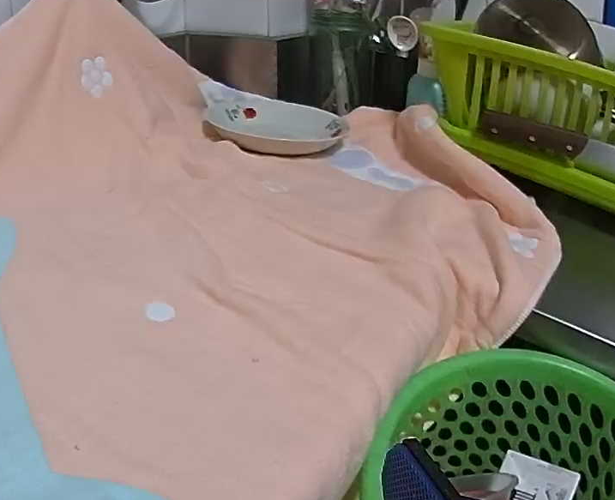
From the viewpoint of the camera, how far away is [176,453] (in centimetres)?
24.5

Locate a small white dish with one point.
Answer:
(274,128)

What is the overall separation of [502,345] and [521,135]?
239 millimetres

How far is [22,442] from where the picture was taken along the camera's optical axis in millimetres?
232

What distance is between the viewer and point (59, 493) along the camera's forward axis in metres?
0.21

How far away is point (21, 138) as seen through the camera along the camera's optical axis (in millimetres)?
507

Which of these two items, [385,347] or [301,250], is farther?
[301,250]

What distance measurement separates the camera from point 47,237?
41.4 cm

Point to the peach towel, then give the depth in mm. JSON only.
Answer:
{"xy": [81, 274], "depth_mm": 371}

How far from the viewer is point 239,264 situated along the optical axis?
0.40m

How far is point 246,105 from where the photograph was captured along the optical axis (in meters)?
0.73

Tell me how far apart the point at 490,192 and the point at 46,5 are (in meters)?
0.53

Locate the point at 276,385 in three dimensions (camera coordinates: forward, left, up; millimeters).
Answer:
(294, 16, -76)

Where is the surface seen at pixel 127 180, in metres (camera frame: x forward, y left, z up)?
(0.514, 0.180, 0.073)

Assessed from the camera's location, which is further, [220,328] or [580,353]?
[580,353]

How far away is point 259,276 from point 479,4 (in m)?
0.68

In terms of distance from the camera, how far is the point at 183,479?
0.23m

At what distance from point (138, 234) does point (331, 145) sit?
0.30 m

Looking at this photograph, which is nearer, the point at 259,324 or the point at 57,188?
the point at 259,324
